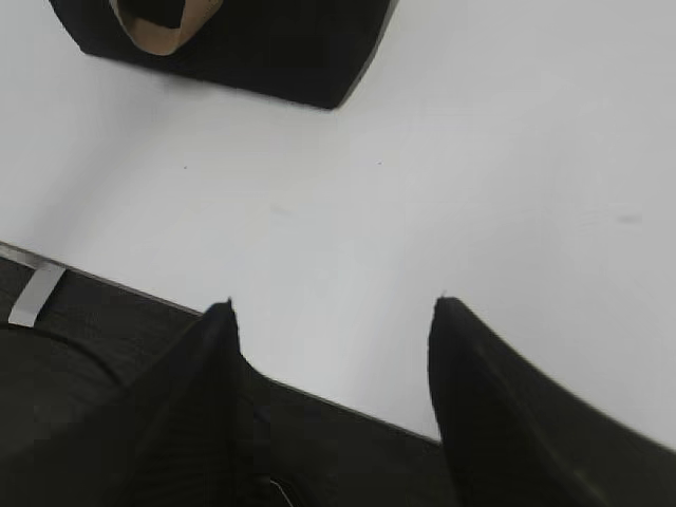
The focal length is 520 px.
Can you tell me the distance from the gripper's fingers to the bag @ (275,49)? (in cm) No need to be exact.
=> I estimate 30 centimetres.
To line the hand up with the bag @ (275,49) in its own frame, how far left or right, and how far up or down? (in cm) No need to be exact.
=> Shift 4 centimetres left and 4 centimetres up.
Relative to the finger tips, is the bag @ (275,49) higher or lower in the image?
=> The bag @ (275,49) is higher in the image.
